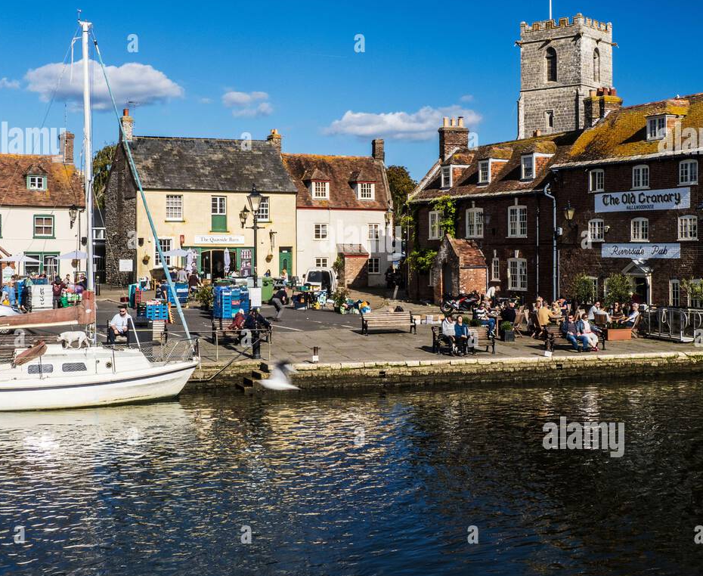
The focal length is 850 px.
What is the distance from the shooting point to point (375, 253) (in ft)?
196

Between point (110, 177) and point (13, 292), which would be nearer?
point (13, 292)

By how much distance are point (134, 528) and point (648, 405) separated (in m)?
16.0

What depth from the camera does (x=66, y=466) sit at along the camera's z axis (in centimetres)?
1825

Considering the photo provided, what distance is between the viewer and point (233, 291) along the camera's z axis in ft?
114

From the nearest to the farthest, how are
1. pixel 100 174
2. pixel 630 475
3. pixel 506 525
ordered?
pixel 506 525 < pixel 630 475 < pixel 100 174

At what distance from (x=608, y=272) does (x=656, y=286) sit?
101 inches

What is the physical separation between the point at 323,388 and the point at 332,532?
1211 centimetres

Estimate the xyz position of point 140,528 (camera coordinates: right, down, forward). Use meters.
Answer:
(-3.64, 4.15, 14.75)

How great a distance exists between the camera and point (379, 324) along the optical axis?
3398 centimetres

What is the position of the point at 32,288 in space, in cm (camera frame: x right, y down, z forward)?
(-1446, 1, 3866)

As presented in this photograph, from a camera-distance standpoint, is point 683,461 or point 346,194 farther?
point 346,194

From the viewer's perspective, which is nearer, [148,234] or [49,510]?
[49,510]

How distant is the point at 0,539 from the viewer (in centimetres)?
1416

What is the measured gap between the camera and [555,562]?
1333 centimetres

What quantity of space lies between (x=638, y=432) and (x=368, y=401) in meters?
7.87

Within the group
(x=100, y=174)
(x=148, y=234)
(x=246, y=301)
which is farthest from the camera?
(x=100, y=174)

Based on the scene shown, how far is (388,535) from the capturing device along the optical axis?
14.4 meters

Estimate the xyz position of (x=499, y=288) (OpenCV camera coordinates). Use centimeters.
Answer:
(765, 2, 4396)

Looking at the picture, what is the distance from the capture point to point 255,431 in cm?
2164

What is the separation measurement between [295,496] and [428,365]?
1224 cm

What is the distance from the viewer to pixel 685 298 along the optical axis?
35.2 metres

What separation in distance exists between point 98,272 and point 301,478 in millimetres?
45030
